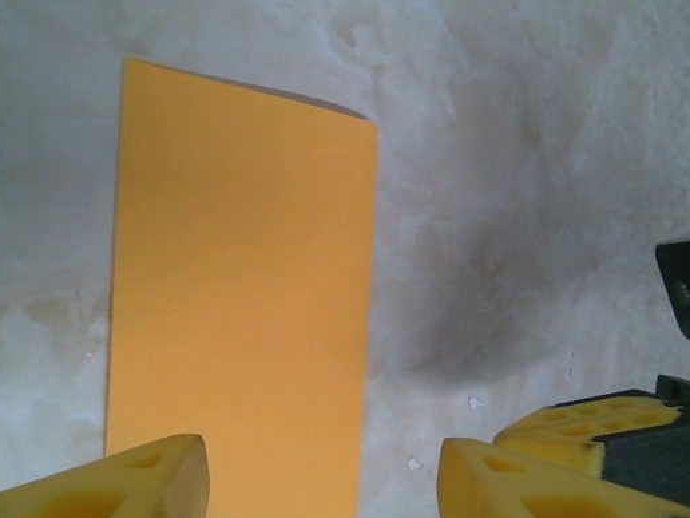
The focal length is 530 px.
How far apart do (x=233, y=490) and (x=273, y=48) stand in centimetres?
15.0

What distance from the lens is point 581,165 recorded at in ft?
1.157

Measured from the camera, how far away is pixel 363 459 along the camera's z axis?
0.216m

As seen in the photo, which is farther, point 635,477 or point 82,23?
point 635,477

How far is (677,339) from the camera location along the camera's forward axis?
1.695ft

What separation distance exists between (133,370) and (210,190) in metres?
0.059

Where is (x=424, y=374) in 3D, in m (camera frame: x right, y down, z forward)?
(0.036, 0.053, 0.243)

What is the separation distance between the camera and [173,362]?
0.156 meters

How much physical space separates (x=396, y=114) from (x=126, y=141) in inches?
4.64

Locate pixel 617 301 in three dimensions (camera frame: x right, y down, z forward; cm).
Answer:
(20.5, 3.2, 40.4)

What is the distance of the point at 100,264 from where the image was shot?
0.141 meters

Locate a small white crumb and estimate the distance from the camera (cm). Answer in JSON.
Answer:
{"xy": [472, 402], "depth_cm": 27.1}

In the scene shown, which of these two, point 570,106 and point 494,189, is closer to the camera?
point 494,189

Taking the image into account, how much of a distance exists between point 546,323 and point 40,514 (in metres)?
0.306

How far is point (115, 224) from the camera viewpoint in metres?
0.143

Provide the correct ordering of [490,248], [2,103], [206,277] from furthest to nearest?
[490,248] → [206,277] → [2,103]

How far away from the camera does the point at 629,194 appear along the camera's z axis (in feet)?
1.360

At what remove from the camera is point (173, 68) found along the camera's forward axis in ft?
0.507
